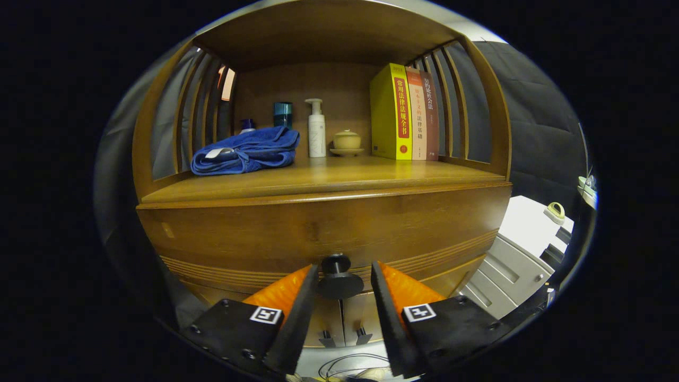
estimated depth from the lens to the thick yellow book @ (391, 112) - 324 millimeters.
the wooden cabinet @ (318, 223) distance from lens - 141 millimeters.
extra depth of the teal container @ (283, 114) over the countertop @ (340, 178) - 224 millimeters.
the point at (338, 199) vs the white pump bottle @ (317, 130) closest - The point at (338, 199).
